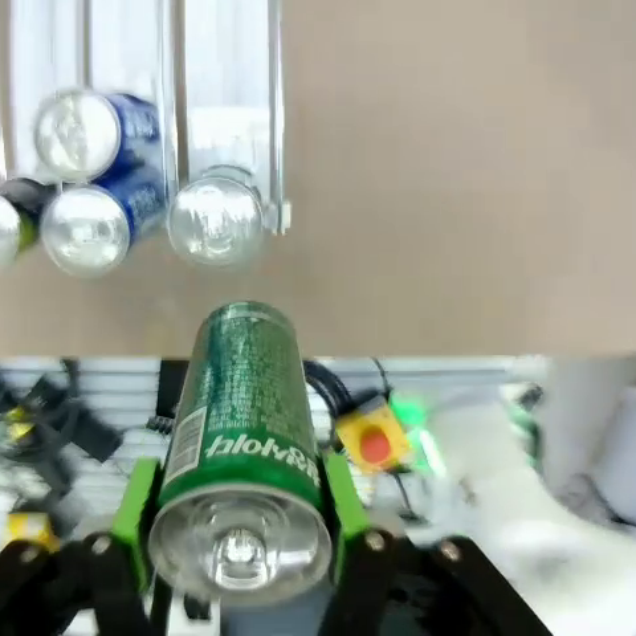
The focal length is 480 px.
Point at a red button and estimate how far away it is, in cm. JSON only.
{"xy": [375, 447], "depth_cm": 54.3}
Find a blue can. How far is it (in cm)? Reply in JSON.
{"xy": [93, 224], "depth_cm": 25.1}
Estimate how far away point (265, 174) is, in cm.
36.8
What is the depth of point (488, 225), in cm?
38.7
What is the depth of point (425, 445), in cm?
60.6
